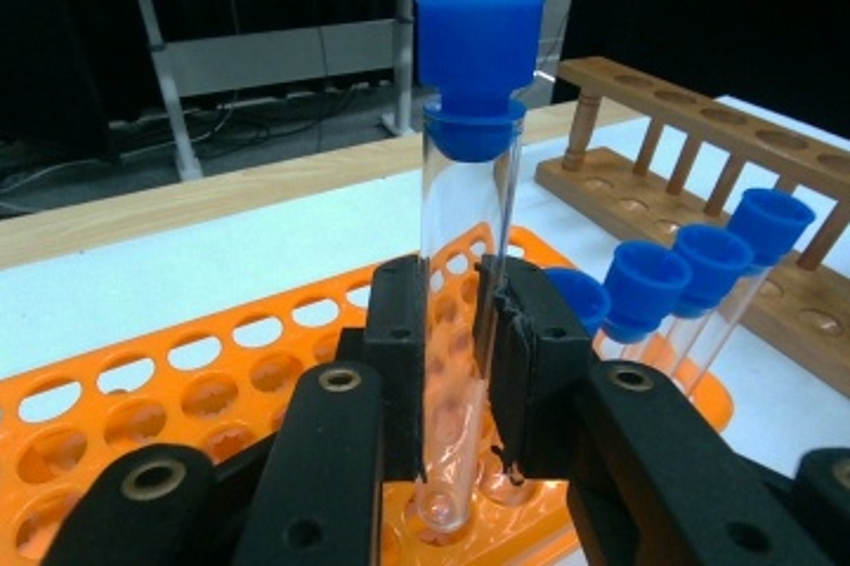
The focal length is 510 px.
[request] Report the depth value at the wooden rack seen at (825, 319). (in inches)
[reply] It's roughly 10 in from the lens.
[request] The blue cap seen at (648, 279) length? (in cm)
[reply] around 2 cm
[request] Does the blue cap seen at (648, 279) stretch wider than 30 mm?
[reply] No
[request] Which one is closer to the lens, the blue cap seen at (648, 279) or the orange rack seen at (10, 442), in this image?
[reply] Pretty sure it's the blue cap.
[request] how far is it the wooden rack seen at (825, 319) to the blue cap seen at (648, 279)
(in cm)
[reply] That's roughly 21 cm.
